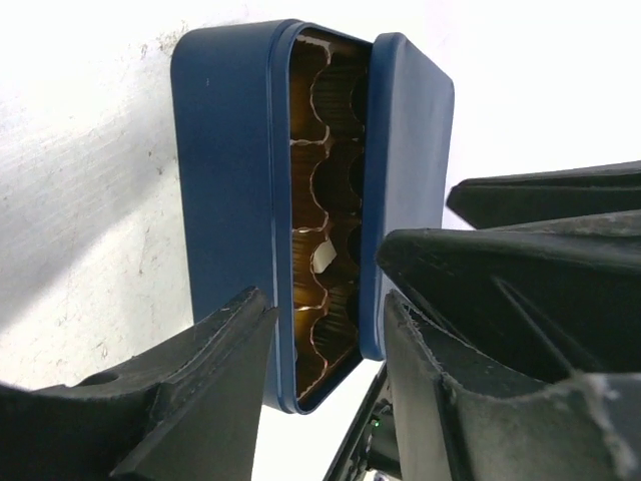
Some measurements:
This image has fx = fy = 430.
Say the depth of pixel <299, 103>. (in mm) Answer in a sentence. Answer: The camera is 204 mm from pixel <299, 103>.
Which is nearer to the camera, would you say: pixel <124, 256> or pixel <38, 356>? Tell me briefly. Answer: Pixel <38, 356>, it seems.
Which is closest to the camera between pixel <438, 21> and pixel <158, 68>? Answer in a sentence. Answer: It looks like pixel <158, 68> is nearer.
